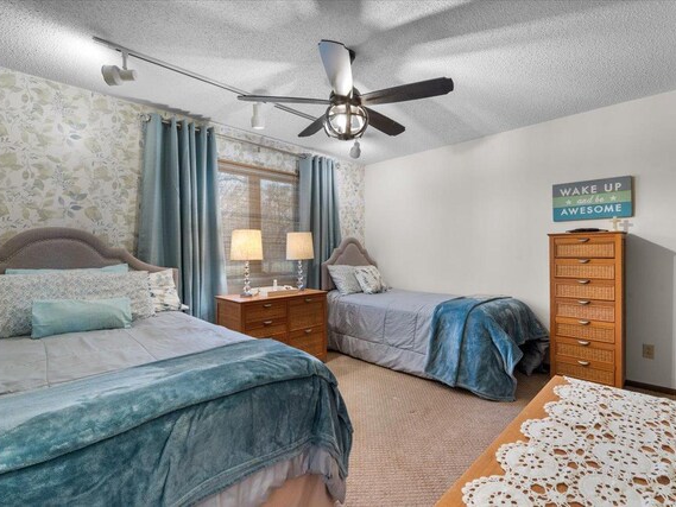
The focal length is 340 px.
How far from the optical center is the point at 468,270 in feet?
12.9

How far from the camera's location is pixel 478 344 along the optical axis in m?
2.75

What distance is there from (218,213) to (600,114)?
3.70 metres

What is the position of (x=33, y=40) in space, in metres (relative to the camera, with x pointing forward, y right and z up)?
(2.08, -1.82, 1.27)

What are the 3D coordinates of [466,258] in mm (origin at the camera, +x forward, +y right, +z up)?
(3964, 1519, -56)

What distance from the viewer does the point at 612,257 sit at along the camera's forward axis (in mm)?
2669

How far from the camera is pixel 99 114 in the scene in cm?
277

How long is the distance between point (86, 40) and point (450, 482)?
10.8 feet

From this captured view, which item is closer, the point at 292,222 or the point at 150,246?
the point at 150,246

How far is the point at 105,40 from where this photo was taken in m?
2.06

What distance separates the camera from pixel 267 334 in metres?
3.10

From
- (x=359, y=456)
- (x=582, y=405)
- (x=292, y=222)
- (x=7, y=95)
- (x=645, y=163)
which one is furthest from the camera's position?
(x=292, y=222)

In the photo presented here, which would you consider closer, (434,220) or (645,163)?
(645,163)

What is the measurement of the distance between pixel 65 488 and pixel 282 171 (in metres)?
3.56

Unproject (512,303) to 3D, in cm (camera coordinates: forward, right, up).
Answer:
(321, 168, -48)

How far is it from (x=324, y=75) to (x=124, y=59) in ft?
4.21

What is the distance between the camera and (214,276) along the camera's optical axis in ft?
11.0

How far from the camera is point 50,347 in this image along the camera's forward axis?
168 centimetres

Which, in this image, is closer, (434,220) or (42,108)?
(42,108)

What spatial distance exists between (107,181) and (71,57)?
90 centimetres

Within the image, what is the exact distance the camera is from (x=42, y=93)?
8.31 feet

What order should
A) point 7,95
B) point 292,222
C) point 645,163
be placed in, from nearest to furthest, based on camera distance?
point 7,95 → point 645,163 → point 292,222

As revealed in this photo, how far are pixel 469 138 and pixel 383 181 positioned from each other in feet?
4.46
